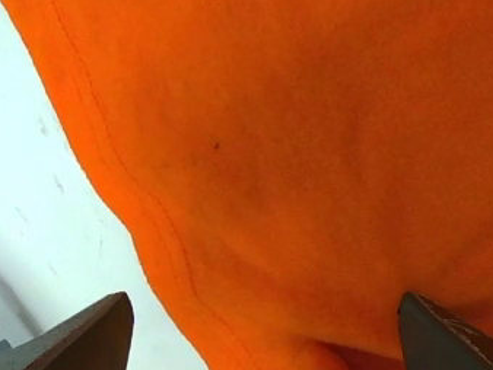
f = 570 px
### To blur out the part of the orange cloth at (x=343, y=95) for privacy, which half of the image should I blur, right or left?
right

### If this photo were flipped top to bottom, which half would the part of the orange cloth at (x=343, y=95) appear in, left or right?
right

